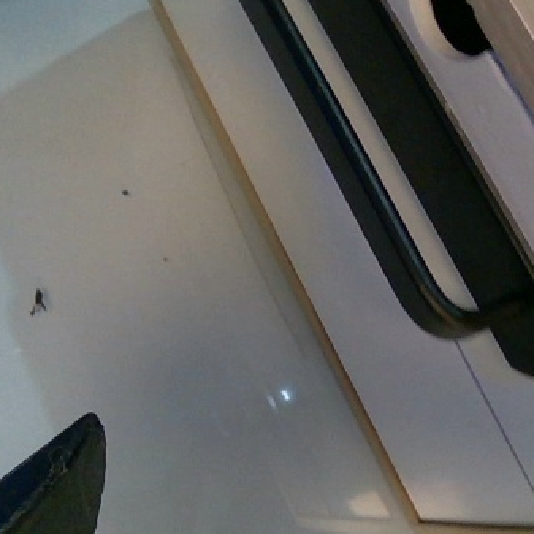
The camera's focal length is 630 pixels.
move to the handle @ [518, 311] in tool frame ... Right: 52 millimetres, down: 26 millimetres, forward: 83 millimetres.
